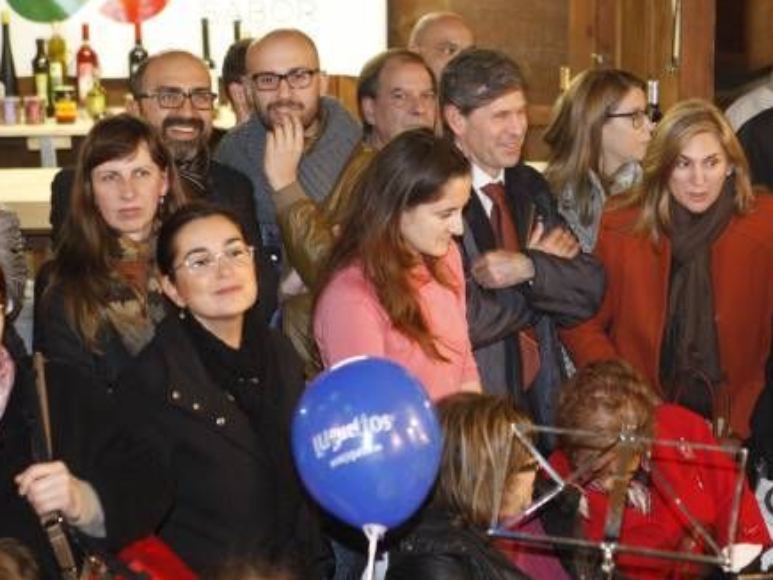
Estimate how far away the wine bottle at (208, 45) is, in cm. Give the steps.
Endpoints: (203, 17), (210, 67)
Physical span ~ 22.4 cm
Apparent span = sqrt((210 - 203)**2 + (67 - 17)**2) = 50 px
Focal length ~ 2150 px
Distance from the camera = focal length * physical span / apparent span = 2150 * 22.4 / 50 = 963.2 cm
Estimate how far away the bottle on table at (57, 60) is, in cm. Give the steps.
Endpoints: (56, 26), (60, 90)
Physical span ~ 27.6 cm
Apparent span = sqrt((60 - 56)**2 + (90 - 26)**2) = 64 px
Distance from the camera = focal length * physical span / apparent span = 2150 * 27.6 / 64 = 927.2 cm
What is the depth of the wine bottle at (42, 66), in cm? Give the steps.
Endpoints: (39, 38), (42, 100)
Physical span ~ 26.9 cm
Apparent span = sqrt((42 - 39)**2 + (100 - 38)**2) = 62 px
Distance from the camera = focal length * physical span / apparent span = 2150 * 26.9 / 62 = 932.8 cm
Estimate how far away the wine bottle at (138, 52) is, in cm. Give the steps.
Endpoints: (140, 22), (131, 82)
Physical span ~ 26.4 cm
Apparent span = sqrt((140 - 131)**2 + (82 - 22)**2) = 61 px
Distance from the camera = focal length * physical span / apparent span = 2150 * 26.4 / 61 = 930.5 cm
